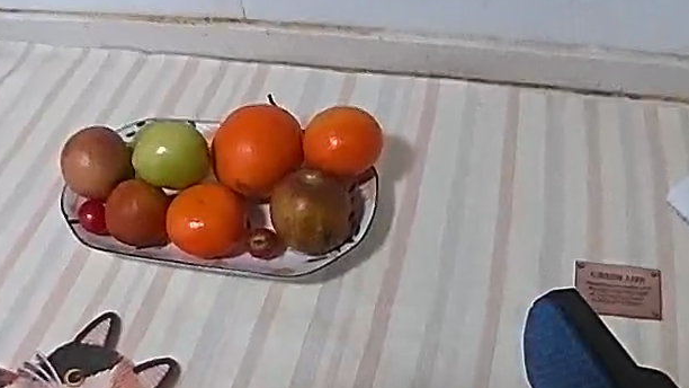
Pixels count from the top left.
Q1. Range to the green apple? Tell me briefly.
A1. The distance between the lens and the green apple is 0.543 metres.

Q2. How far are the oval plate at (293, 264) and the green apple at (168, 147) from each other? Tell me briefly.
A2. distance from the oval plate at (293, 264) to the green apple at (168, 147) is roughly 0.133 metres

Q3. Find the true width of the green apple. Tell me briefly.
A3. The physical width of the green apple comes out to 0.060 metres.

